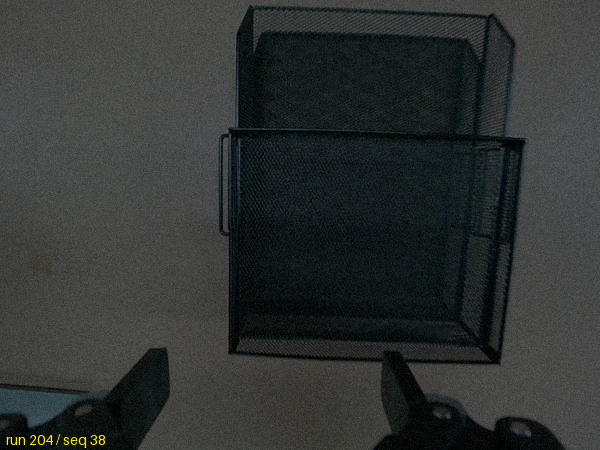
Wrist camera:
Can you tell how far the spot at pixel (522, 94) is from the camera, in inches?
17.5 inches

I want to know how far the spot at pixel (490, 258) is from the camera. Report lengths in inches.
13.5 inches

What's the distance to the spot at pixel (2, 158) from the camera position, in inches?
18.1 inches

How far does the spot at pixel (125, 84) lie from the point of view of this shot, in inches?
17.6 inches

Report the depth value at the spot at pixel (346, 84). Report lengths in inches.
17.4 inches

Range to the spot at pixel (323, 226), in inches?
18.1 inches

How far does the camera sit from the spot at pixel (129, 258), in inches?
18.7 inches

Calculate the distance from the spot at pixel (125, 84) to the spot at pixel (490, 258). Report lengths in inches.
18.1 inches

